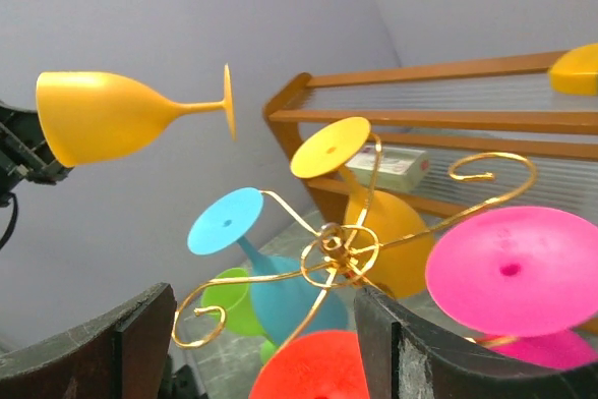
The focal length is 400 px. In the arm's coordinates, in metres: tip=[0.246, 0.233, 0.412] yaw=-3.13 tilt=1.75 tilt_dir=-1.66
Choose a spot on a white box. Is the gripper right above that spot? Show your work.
White box: pixel (405, 167)
Where the gripper would land: (341, 373)
Gap right in the image ≈ 0.076 m
Gap up in the image ≈ 0.364 m
Image right, in the arm's axes = (cos(yaw), sin(yaw)) = (cos(-3.13), sin(-3.13)) = (-1.000, -0.012)
Image up, in the arm's axes = (-sin(yaw), cos(yaw)) = (0.012, -1.000)
Move = gap right · image right + gap up · image up = 0.076 · (-1.000, -0.012) + 0.364 · (0.012, -1.000) = (-0.072, -0.365) m
Target = tip + move = (0.246, 0.233) + (-0.072, -0.365) = (0.174, -0.132) m
Length of the move = √((-0.072)² + (-0.365)²) = 0.372 m
Lined up (within 0.02 m)? 0.372 ≥ 0.02, so no
